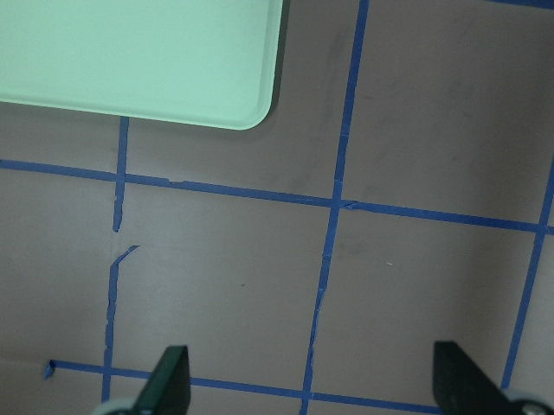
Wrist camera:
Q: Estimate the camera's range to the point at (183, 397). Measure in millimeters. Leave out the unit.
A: 138
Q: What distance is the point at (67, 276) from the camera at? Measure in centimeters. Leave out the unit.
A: 47.1
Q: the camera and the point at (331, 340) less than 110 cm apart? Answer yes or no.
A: yes
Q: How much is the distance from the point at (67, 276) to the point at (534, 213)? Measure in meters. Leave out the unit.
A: 0.544
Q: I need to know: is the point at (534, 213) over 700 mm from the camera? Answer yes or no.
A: no
